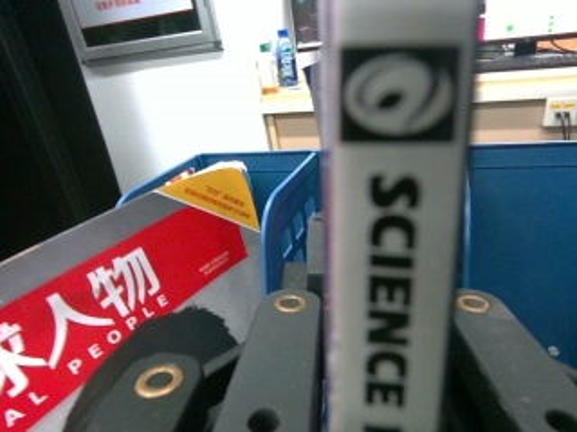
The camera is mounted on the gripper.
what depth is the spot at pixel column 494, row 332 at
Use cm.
About 6.3 centimeters
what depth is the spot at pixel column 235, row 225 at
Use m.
About 0.240 meters
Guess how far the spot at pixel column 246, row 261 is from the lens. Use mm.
About 252 millimeters
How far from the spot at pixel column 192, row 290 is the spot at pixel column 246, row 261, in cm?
About 3.9 centimeters
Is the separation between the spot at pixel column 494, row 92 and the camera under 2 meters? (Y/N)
Y
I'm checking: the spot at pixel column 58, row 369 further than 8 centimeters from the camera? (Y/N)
Y
